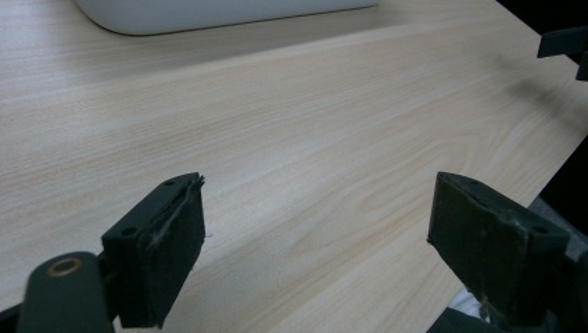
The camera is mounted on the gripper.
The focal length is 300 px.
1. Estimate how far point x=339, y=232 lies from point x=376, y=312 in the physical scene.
Point x=376, y=312 and point x=339, y=232 sit about 4.2 cm from each other.
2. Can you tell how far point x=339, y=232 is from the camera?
Seen from the camera, point x=339, y=232 lies at a depth of 16.2 cm.
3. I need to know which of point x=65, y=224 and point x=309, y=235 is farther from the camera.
From the camera's viewpoint, the farther of point x=65, y=224 and point x=309, y=235 is point x=309, y=235.
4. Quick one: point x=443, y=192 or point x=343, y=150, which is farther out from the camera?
Between point x=343, y=150 and point x=443, y=192, the object deeper in the scene is point x=343, y=150.
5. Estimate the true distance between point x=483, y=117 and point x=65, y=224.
Point x=483, y=117 and point x=65, y=224 are 32.9 cm apart.
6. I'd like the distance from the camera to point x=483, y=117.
The camera is separated from point x=483, y=117 by 28.8 cm.
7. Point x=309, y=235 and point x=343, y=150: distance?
The distance from point x=309, y=235 to point x=343, y=150 is 6.7 cm.
